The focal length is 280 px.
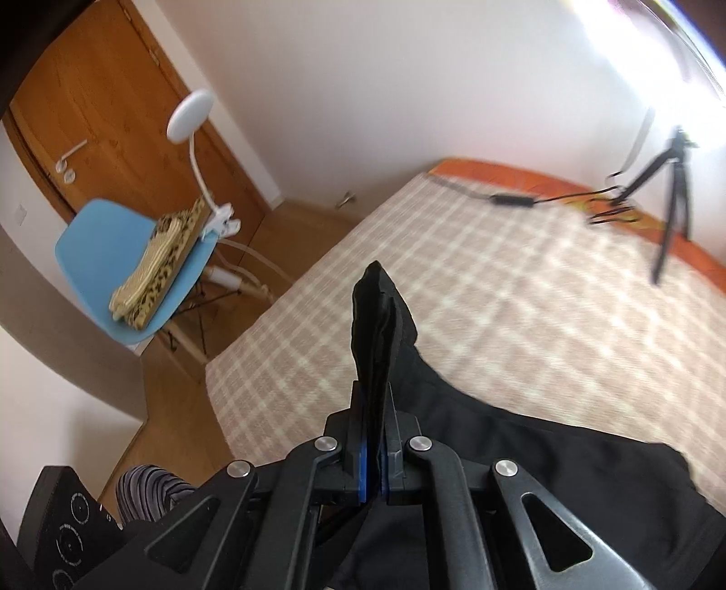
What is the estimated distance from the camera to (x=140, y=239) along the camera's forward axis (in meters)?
0.642

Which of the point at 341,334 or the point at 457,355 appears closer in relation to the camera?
the point at 457,355

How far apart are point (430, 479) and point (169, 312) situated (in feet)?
2.045

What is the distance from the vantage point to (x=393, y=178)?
0.719 meters

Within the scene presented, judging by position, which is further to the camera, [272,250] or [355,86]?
[272,250]

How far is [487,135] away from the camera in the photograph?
393 millimetres

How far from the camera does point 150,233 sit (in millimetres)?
666

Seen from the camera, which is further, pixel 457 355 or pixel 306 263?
pixel 306 263

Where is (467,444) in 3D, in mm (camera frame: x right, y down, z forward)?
(84, 106, 205)

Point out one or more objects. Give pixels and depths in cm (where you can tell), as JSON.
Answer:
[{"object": "wooden floor", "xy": [299, 223], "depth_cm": 129.5}, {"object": "black tripod", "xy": [678, 156]}, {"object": "light-blue plastic chair", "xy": [91, 253]}, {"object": "beige-and-white checked cover", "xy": [521, 290], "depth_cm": 27.5}, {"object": "brown wooden door", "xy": [95, 113]}, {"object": "white gooseneck clamp lamp", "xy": [190, 113]}]

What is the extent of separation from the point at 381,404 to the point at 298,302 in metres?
0.338

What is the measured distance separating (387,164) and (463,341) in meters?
0.604

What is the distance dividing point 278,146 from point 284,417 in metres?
1.136

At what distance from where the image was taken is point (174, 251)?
0.500 meters

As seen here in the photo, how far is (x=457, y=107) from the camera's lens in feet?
1.251

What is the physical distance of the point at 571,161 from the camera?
0.304m

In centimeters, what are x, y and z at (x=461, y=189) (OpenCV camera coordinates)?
(16.0, -21.3, 41.9)

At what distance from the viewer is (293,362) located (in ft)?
1.122
